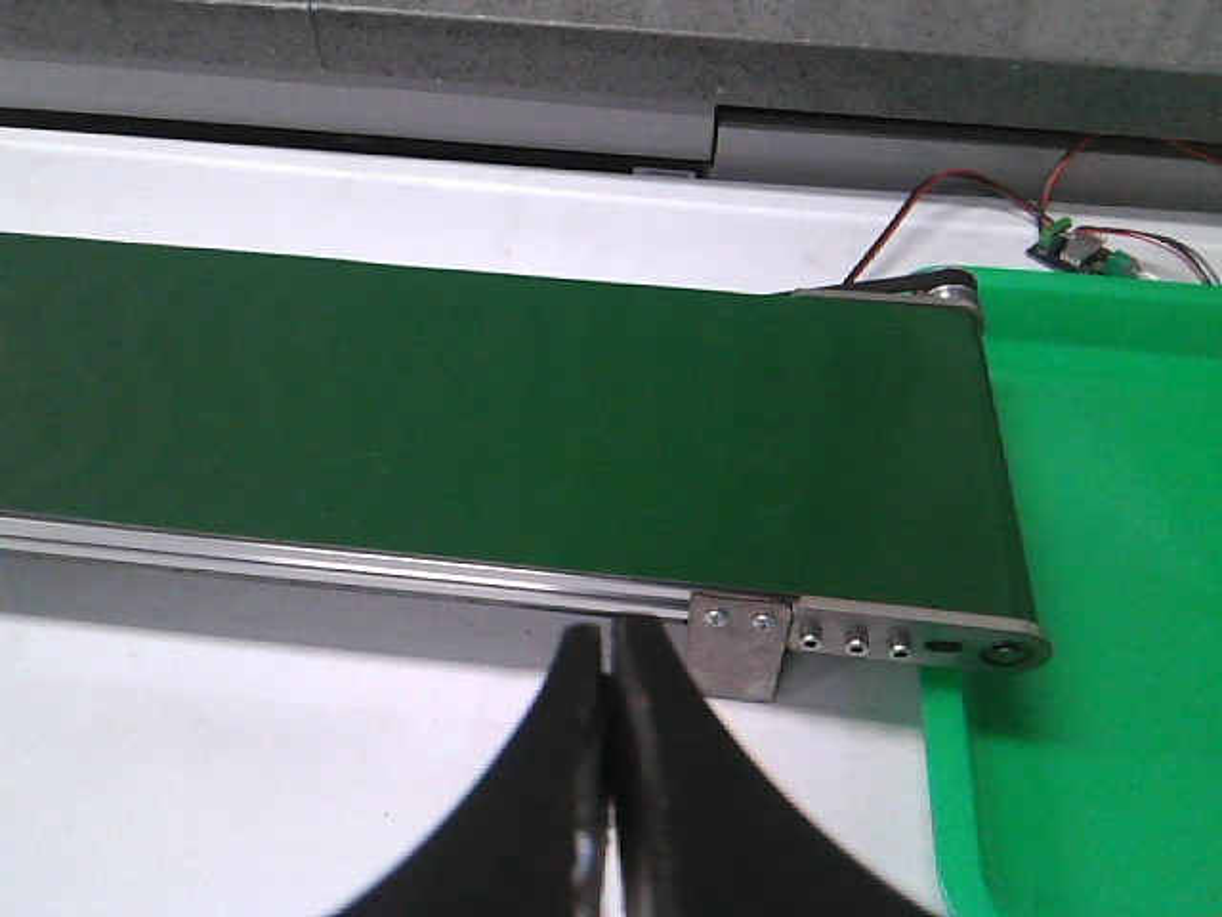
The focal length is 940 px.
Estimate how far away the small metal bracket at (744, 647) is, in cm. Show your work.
Real size ≈ 3.3 cm
Opposite edges: (686, 640), (783, 652)
Size in the image = √((783 − 686)² + (652 − 640)²) = 98 px
Depth = focal length × real size / size in the image = 940 × 3.3 / 98 = 31.7 cm
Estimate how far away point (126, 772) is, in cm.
33.6
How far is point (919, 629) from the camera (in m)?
0.297
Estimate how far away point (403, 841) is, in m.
0.321
